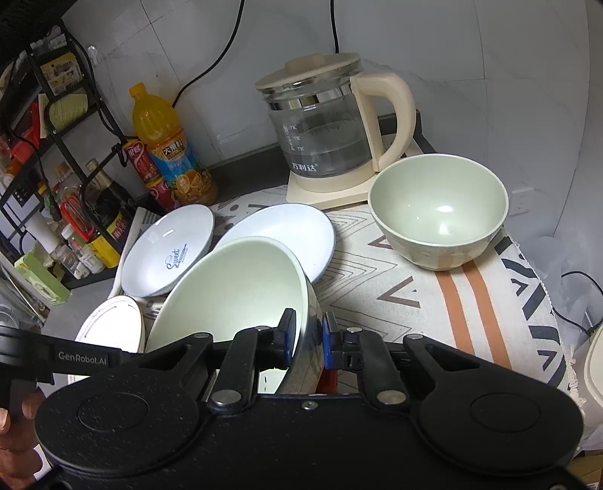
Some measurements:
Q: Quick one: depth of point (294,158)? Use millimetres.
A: 370 mm.
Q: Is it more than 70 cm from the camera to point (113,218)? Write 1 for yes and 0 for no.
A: 0
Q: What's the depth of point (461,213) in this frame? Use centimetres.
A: 31 cm.
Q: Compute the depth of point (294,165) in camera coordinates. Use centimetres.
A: 38 cm.
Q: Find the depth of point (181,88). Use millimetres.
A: 419 mm.
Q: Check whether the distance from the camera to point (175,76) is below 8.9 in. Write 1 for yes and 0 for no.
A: 0
